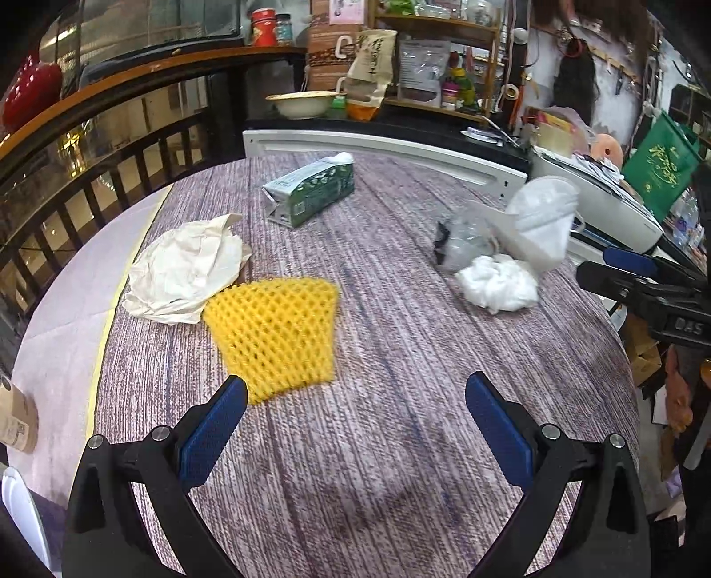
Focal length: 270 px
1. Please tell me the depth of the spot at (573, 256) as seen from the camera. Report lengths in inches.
Depth: 21.6 inches.
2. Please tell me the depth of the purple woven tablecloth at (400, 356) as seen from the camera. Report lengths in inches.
Depth: 7.4 inches.
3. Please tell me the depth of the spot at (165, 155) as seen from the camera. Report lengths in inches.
Depth: 35.8 inches.
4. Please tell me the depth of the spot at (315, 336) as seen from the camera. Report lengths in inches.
Depth: 7.0 inches.
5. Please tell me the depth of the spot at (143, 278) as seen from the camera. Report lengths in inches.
Depth: 7.3 inches.
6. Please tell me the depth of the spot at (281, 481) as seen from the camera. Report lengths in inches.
Depth: 5.0 inches.
